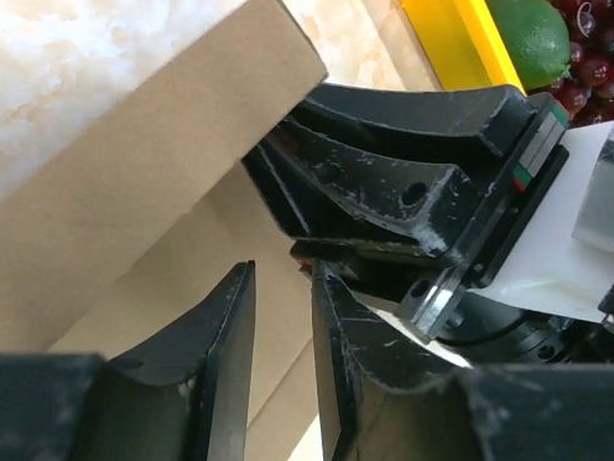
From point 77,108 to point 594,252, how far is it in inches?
8.64

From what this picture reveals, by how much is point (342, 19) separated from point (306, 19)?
29 millimetres

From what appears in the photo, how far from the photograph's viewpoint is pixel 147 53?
0.246 metres

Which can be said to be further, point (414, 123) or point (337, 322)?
point (414, 123)

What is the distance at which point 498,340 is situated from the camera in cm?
16.2

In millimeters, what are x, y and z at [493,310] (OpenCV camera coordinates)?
(59, 25, 157)

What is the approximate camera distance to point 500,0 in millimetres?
315

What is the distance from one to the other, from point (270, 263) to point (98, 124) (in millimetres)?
179

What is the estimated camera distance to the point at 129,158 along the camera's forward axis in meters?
0.112

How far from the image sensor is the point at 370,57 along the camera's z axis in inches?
12.90

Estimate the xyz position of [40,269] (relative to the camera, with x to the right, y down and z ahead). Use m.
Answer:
(-0.058, 0.009, 0.102)

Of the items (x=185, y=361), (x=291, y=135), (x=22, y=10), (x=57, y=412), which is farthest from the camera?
(x=22, y=10)

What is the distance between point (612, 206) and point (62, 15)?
0.240 m

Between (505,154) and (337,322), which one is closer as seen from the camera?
(337,322)

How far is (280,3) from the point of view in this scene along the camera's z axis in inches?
5.23

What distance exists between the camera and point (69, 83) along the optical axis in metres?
0.225

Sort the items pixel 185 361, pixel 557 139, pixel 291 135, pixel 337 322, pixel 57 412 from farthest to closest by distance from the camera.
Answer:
pixel 291 135, pixel 557 139, pixel 337 322, pixel 185 361, pixel 57 412

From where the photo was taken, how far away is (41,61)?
0.715ft

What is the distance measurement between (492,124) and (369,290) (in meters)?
0.065

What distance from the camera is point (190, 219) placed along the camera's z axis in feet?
0.833

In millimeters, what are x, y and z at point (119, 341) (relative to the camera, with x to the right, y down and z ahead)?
(-92, 54, 232)

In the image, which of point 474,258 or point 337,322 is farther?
point 474,258

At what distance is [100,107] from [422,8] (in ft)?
0.738
